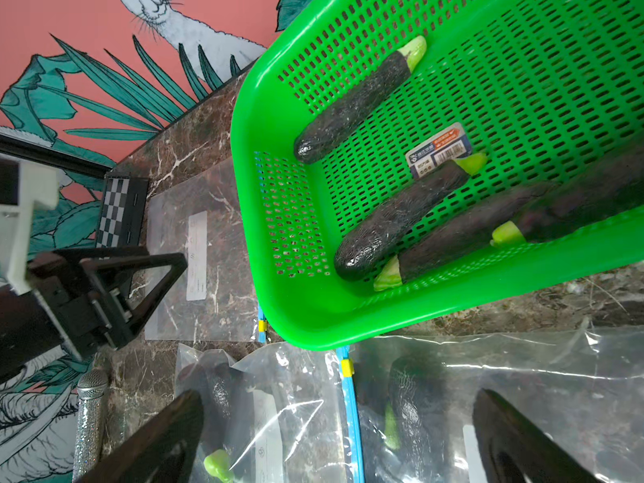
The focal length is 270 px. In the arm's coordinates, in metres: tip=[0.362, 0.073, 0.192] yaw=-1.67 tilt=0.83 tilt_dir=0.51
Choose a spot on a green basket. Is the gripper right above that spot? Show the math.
Green basket: at (555, 77)
Spot straight below the gripper: (442, 342)
Gap right in the image ≈ 0.101 m
Gap up in the image ≈ 0.199 m
Image right, in the arm's axes = (cos(yaw), sin(yaw)) = (cos(-1.67), sin(-1.67)) = (-0.099, -0.995)
Image up, in the arm's axes = (-sin(yaw), cos(yaw)) = (0.995, -0.099)
Move = gap right × image right + gap up × image up = 0.101 × (-0.099, -0.995) + 0.199 × (0.995, -0.099) = (0.188, -0.120) m
Goal = tip + move = (0.362, 0.073) + (0.188, -0.120) = (0.550, -0.047) m
Length of the move = √(0.188² + (-0.120)²) = 0.223 m
Lined up (within 0.02 m)? 0.223 ≥ 0.02, so no
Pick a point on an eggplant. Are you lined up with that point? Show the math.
Eggplant: at (343, 116)
Spot straight below the gripper: (442, 342)
Gap right in the image ≈ -0.079 m
Gap up in the image ≈ 0.214 m
Image right, in the arm's axes = (cos(yaw), sin(yaw)) = (cos(-1.67), sin(-1.67)) = (-0.099, -0.995)
Image up, in the arm's axes = (-sin(yaw), cos(yaw)) = (0.995, -0.099)
Move = gap right × image right + gap up × image up = -0.079 × (-0.099, -0.995) + 0.214 × (0.995, -0.099) = (0.221, 0.057) m
Goal = tip + move = (0.362, 0.073) + (0.221, 0.057) = (0.583, 0.130) m
Length of the move = √(0.221² + 0.057²) = 0.228 m
Lined up (within 0.02 m)? 0.228 ≥ 0.02, so no
